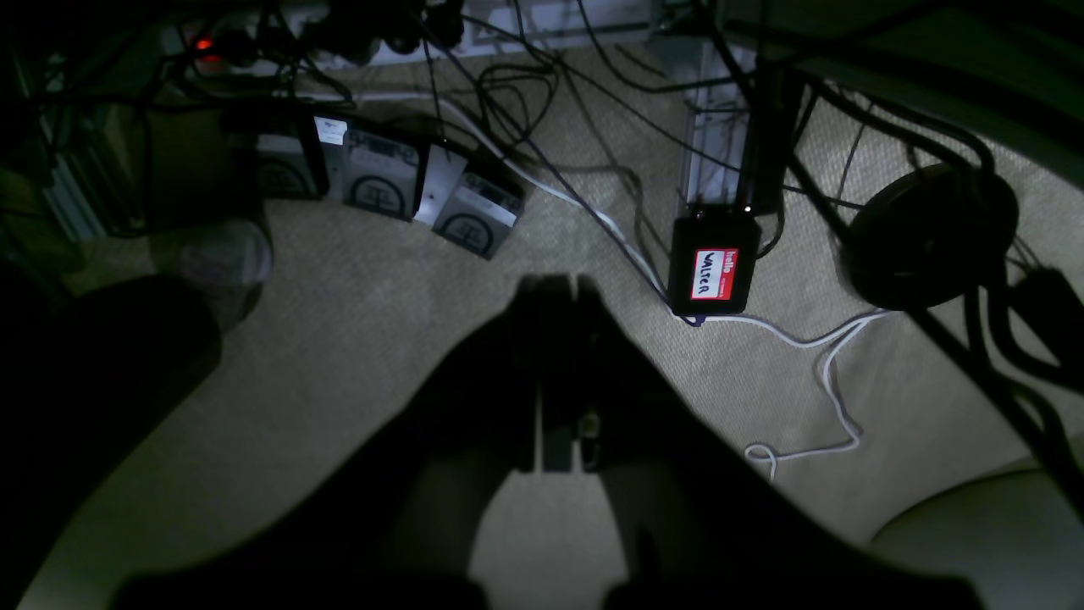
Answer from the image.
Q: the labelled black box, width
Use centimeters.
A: About 10.1 centimeters
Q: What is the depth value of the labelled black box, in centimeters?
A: About 56.8 centimeters
